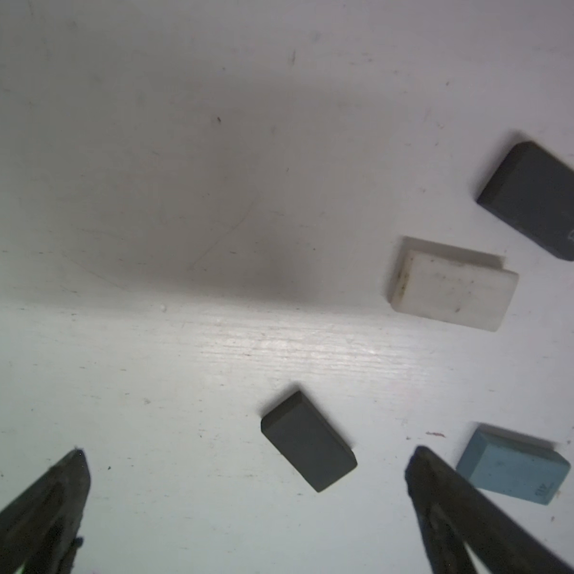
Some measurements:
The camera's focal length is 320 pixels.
If this photo were flipped vertically, which side would the black eraser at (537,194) be on, left or right?
=> right
To slide the black eraser toward the centre of the photo, which side of it should you push on, left or right?
=> right
